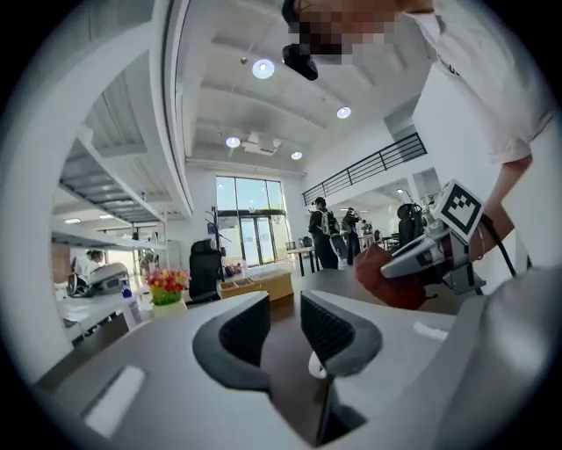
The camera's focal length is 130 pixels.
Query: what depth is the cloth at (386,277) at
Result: around 174 millimetres
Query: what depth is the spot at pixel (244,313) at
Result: around 69 millimetres
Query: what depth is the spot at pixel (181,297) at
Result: around 362 millimetres
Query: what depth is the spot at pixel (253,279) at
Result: around 523 millimetres
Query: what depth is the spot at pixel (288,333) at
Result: around 291 millimetres
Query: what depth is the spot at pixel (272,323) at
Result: around 346 millimetres
